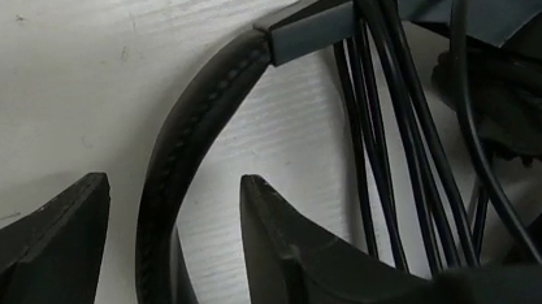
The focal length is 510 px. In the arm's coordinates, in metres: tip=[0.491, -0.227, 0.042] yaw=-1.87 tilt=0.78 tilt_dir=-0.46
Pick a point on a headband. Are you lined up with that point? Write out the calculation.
Headband: at (204, 96)
Spot straight below the gripper: (180, 184)
Offset right in the picture ≈ 0.007 m
Offset up in the picture ≈ 0.026 m
Picture right, in the arm's axes = (cos(yaw), sin(yaw)) = (cos(-1.87), sin(-1.87)) = (-0.295, -0.956)
Picture up, in the arm's axes = (-sin(yaw), cos(yaw)) = (0.956, -0.295)
Move = offset right * picture right + offset up * picture up = 0.007 * (-0.295, -0.956) + 0.026 * (0.956, -0.295) = (0.023, -0.014) m
Goal = tip + move = (0.491, -0.227) + (0.023, -0.014) = (0.514, -0.241) m
Length of the move = sqrt(0.023^2 + (-0.014)^2) = 0.027 m
Lined up (within 0.02 m)? 0.027 >= 0.02, so no
